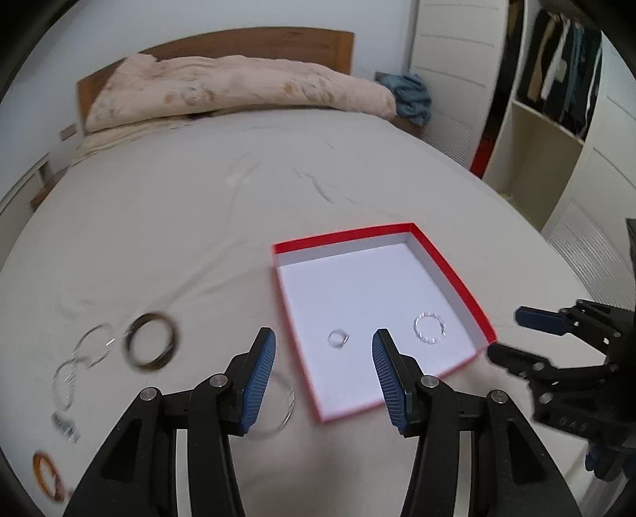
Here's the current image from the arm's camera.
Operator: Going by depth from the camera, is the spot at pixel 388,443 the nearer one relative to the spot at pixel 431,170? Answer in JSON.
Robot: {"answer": true}
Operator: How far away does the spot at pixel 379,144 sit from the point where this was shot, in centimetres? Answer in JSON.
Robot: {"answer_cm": 69.2}
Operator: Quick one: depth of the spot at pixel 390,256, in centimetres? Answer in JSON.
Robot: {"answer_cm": 32.9}
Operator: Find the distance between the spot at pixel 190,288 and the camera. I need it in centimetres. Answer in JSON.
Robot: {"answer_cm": 27.5}
